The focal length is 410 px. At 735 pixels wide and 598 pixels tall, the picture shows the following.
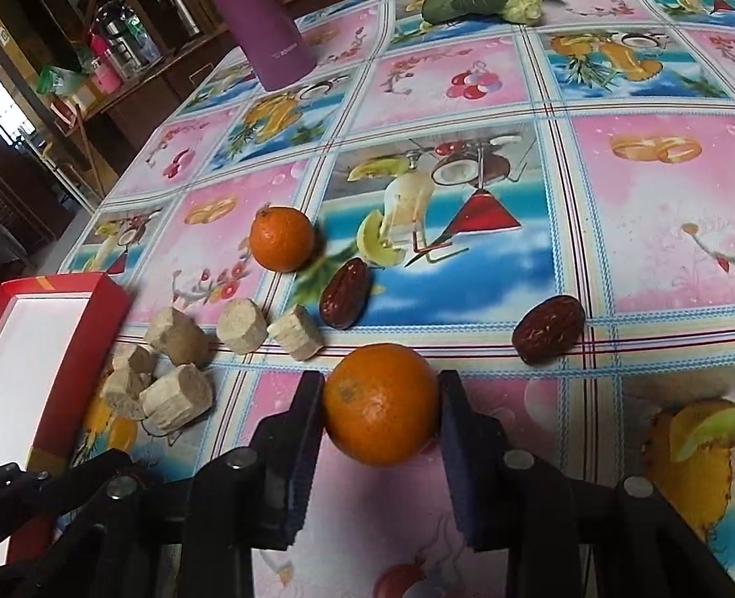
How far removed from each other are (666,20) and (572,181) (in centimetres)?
27.0

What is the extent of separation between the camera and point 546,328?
120 millimetres

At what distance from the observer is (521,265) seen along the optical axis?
0.16m

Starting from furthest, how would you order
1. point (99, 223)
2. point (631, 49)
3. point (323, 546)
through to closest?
point (99, 223), point (631, 49), point (323, 546)

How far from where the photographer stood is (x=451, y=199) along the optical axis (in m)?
0.19

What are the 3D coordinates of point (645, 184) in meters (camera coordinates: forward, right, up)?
(0.151, 0.129, 0.052)

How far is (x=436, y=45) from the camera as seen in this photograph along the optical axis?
0.31 m

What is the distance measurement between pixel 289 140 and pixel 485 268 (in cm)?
20.2

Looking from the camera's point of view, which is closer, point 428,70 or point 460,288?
point 460,288

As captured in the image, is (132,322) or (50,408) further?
(132,322)

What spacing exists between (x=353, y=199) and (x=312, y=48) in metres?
0.32

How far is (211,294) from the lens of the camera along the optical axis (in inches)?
8.77

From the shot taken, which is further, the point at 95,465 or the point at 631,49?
the point at 631,49

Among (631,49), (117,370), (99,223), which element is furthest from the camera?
(99,223)

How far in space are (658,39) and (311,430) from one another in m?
0.36

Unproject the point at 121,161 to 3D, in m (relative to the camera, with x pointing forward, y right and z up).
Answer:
(1.793, -1.321, 0.718)

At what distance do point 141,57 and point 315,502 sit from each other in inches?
73.34

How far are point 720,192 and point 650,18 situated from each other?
248mm

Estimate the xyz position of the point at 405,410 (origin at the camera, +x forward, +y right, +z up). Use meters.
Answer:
(0.100, 0.009, -0.028)

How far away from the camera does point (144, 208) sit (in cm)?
33.9

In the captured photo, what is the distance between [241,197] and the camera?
0.27m

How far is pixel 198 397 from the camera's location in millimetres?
165

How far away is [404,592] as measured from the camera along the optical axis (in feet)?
0.34
